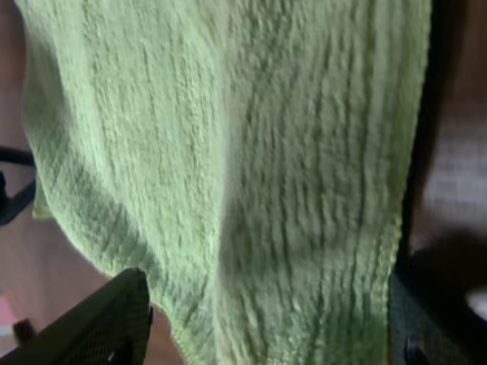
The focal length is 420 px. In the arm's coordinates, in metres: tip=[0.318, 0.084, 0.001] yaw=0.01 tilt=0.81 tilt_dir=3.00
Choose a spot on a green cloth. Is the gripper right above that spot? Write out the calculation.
Green cloth: pixel (227, 27)
Where the gripper would land: (301, 275)
Error right in the image ≈ -0.029 m
Error up in the image ≈ 0.057 m
Image right, in the arm's axes = (cos(yaw), sin(yaw)) = (cos(0.01), sin(0.01)) = (1.000, 0.010)
Image up, in the arm's axes = (-sin(yaw), cos(yaw)) = (-0.010, 1.000)
Move = error right × image right + error up × image up = -0.029 × (1.000, 0.010) + 0.057 × (-0.010, 1.000) = (-0.030, 0.057) m
Goal = tip + move = (0.318, 0.084) + (-0.030, 0.057) = (0.288, 0.141) m
Length of the move = √((-0.030)² + 0.057²) = 0.064 m
Lined up (within 0.02 m)? 0.064 ≥ 0.02, so no
